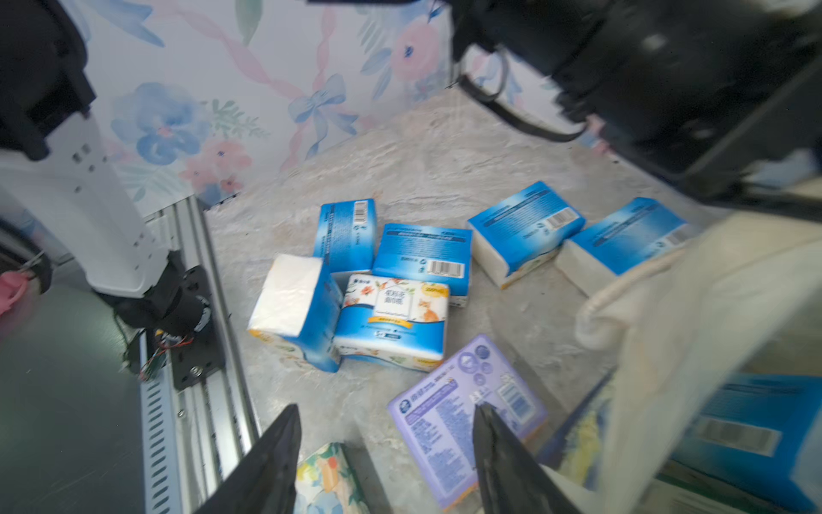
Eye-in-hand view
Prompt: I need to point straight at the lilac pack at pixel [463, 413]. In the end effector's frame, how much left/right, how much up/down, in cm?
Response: right: 7.1, down: 17.9

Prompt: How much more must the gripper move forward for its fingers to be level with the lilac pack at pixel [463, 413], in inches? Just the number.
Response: 5.4

